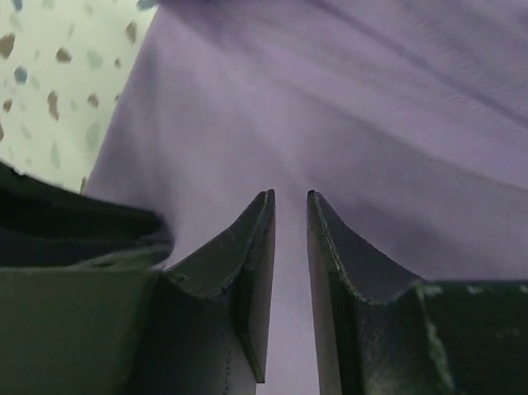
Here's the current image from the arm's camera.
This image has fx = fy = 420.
The side offset from the fingertips to the purple fabric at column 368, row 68 works out to 1.2 inches to the right.
